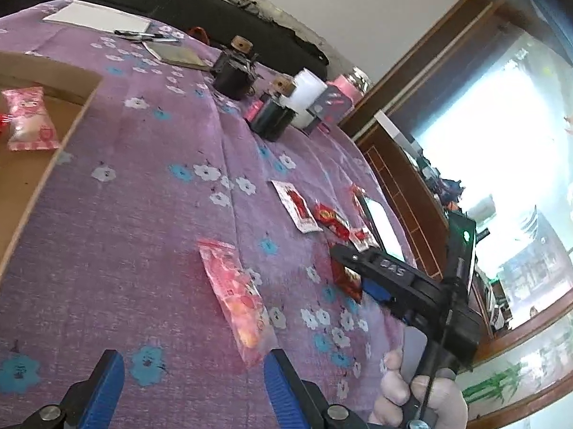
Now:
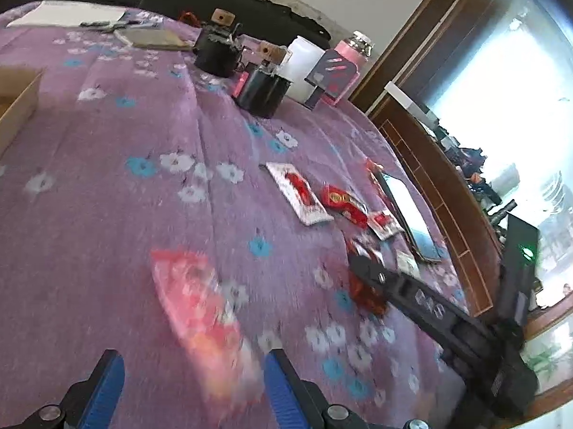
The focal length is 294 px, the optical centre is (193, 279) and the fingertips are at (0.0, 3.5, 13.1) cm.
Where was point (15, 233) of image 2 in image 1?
[87, 212]
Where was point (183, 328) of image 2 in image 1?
[223, 295]
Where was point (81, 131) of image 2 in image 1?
[131, 135]
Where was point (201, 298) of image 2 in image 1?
[235, 274]
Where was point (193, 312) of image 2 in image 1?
[230, 284]
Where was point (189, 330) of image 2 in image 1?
[228, 296]
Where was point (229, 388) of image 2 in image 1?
[256, 342]
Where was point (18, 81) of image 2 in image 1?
[85, 80]
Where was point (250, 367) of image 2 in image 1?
[268, 328]
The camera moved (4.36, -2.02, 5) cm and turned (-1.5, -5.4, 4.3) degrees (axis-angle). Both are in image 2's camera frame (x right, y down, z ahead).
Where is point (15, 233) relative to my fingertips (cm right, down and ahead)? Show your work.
Match in image 1: (87, 212)
Lens distortion: too large to triangulate
Estimated depth ~ 14.3 cm
Right of the camera ~ -10.1 cm
Down from the camera ~ -2.6 cm
Offset = (right, down, depth) - fingertips = (-10.1, -2.6, 14.3) - (0.0, 3.5, 13.1) = (-10.1, -6.1, 1.2) cm
Between the fingers? no
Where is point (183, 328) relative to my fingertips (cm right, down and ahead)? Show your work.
Match in image 1: (223, 295)
Lens distortion: small
Corrected for the turn = (223, 295) rotated by (1.5, 5.4, -4.3) degrees = (252, 284)
Shift in x = 252 - 183 = 69 px
Pixels from centre = 252 - 193 = 59 px
Depth = (focal length * move right - pixels from centre * move ahead) / shift = (294 * 4.36 - 59 * 5) / 69 = (1281.84 - 295) / 69 = 986.84 / 69 = 14.3 cm
Right of the camera = (x - centre x) * depth / focal length = (183 - 193) * 14.3 / 294 = -0.5 cm
Down from the camera = (y - centre y) * depth / focal length = (328 - 279) * 14.3 / 294 = 2.4 cm
Offset = (right, down, depth) - fingertips = (-0.5, 2.4, 14.3) - (0.0, 3.5, 13.1) = (-0.5, -1.1, 1.2) cm
Between the fingers? maybe
